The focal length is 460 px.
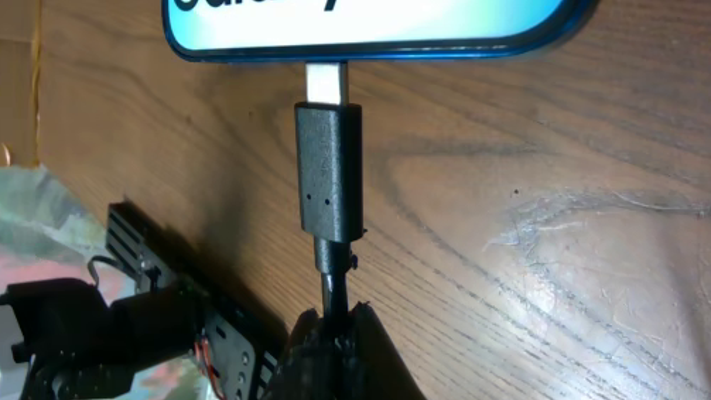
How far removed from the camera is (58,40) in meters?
0.637

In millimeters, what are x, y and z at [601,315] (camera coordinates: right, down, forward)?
(111, 52, 217)

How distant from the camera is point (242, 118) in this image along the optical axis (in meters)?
0.373

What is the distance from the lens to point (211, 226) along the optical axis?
1.374 feet

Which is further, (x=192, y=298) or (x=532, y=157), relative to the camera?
(x=192, y=298)

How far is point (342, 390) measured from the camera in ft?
0.220

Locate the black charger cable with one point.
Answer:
(330,266)

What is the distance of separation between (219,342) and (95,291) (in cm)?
10.6

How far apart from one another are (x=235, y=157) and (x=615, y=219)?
0.282 metres

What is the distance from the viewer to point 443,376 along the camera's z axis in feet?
0.901

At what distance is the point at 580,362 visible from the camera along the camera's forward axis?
0.225m

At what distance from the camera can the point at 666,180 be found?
196 millimetres

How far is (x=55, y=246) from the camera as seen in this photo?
0.865 metres

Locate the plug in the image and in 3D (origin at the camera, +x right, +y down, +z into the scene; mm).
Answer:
(330, 174), at (-4, -4, 79)

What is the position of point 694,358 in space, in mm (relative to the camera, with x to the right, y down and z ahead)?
(137, 64, 197)

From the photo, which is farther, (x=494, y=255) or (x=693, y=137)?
(x=494, y=255)

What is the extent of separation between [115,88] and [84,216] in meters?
0.467

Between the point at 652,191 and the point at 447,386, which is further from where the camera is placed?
the point at 447,386

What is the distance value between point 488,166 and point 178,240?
1.105 ft
